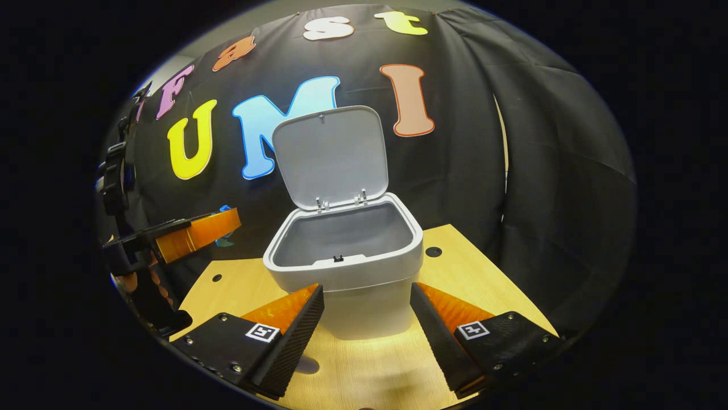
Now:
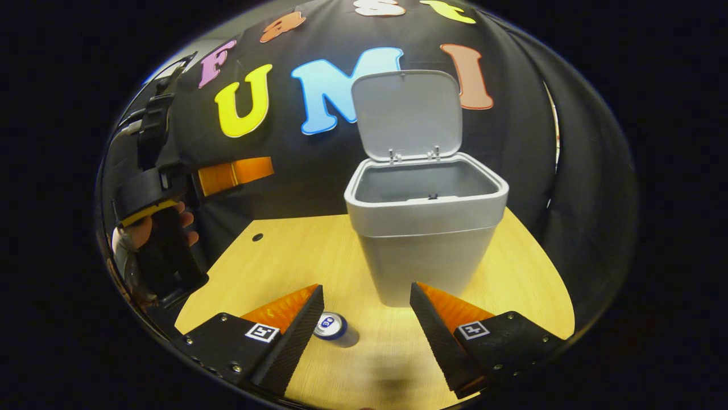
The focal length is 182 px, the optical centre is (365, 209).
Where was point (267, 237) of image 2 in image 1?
[225, 277]
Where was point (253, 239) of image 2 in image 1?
[214, 280]
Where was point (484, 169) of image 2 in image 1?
[405, 214]
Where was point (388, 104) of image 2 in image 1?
[309, 151]
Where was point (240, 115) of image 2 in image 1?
[188, 156]
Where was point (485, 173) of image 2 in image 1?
[406, 218]
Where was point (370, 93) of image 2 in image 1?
[292, 139]
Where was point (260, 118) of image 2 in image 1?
[205, 161]
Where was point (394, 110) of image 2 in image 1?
[315, 157]
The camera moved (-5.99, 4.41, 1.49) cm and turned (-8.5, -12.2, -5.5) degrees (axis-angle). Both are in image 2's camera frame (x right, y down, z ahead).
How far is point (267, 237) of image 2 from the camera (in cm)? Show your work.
In image 1: (225, 277)
Lens distortion: too large to triangulate
Depth by eye: about 56.6 cm
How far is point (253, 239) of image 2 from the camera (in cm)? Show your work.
In image 1: (214, 280)
Lens distortion: too large to triangulate
Depth by eye: about 56.7 cm
